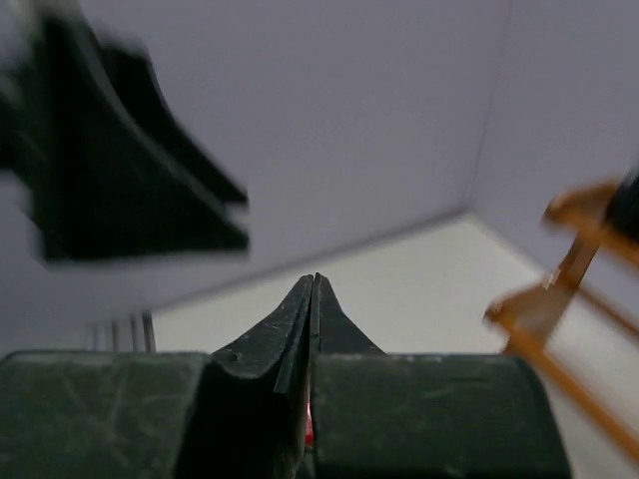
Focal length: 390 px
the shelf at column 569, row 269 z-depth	47.6 centimeters
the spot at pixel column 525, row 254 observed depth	78.8 centimeters
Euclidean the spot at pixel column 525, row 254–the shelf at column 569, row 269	32.9 centimeters
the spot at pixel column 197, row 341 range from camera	65.5 centimeters
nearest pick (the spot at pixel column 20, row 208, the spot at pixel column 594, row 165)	the spot at pixel column 20, row 208
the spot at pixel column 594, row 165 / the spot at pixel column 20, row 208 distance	82.7 centimeters
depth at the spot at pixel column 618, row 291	62.9 centimeters
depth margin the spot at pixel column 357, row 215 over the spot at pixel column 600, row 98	20.6 centimeters
